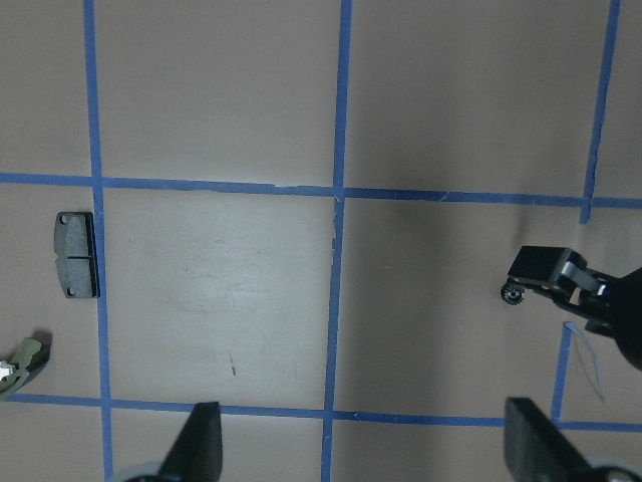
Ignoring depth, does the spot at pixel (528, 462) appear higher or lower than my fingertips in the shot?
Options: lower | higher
lower

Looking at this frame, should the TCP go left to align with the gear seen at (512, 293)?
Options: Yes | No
No

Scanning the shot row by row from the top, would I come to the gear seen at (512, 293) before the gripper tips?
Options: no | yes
yes

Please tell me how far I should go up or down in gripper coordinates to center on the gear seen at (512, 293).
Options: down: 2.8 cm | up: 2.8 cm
down: 2.8 cm

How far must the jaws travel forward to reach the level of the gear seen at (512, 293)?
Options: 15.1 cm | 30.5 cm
30.5 cm

